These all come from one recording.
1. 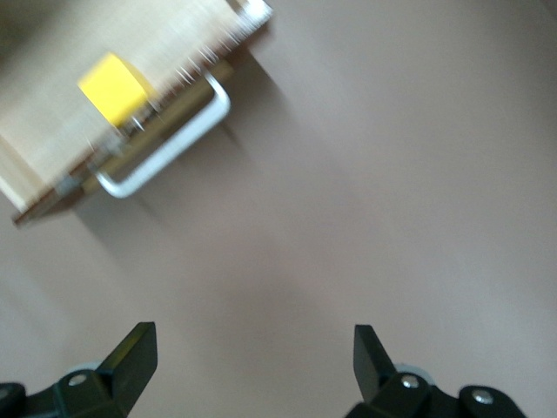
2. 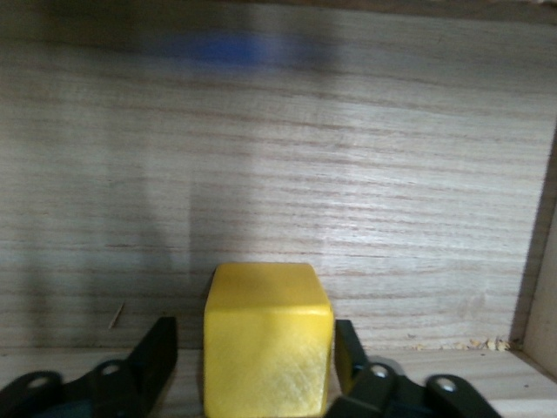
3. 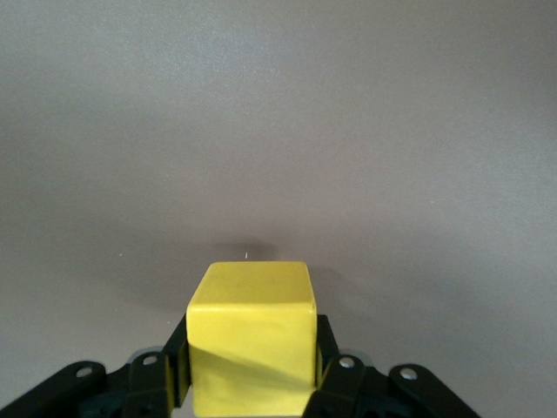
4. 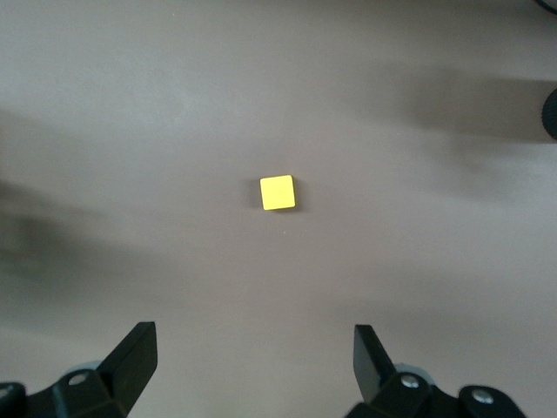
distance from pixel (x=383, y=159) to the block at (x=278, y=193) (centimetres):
18.4
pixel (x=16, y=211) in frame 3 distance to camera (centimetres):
20.8
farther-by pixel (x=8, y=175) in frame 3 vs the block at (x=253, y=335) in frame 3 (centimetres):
7.9
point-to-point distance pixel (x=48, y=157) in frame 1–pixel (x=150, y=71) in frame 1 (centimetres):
15.5
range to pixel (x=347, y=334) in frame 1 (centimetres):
51.6
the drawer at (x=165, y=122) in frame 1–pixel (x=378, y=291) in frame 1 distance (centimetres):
37.6
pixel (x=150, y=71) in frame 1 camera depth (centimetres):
36.7
